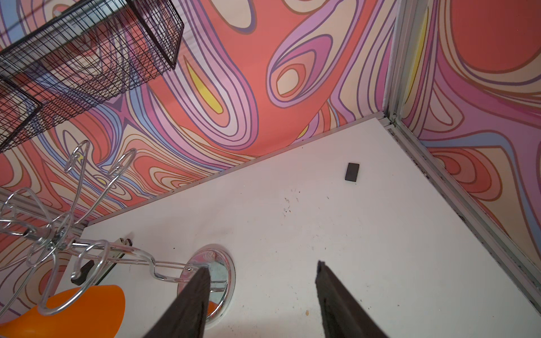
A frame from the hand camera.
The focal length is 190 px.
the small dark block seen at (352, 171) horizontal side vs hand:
Right
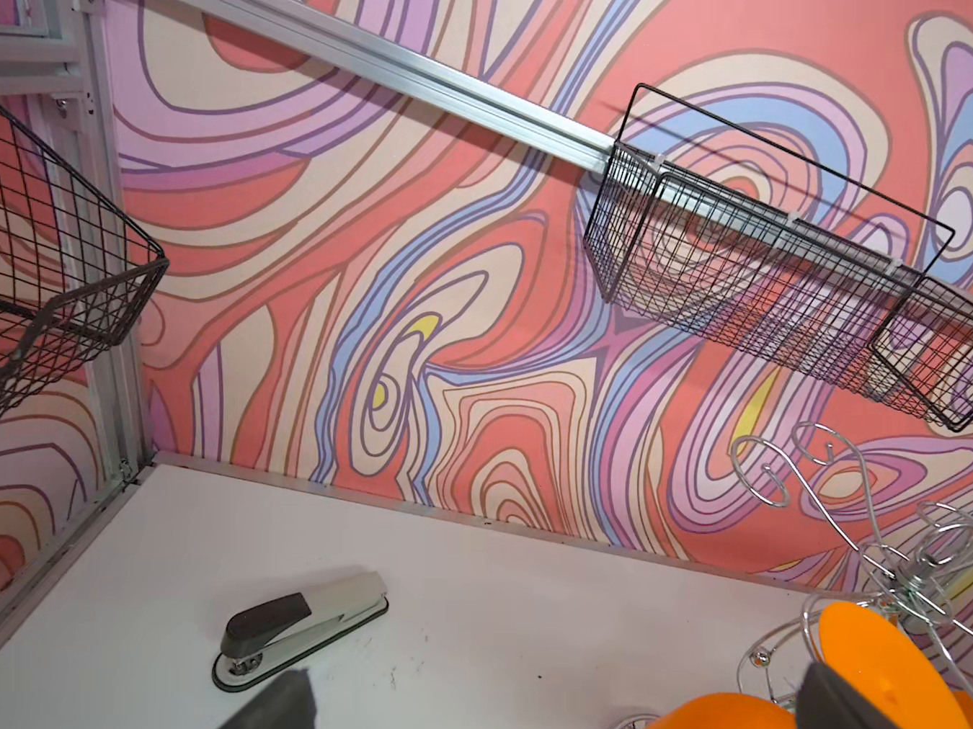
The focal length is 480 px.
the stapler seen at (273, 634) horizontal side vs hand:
Left
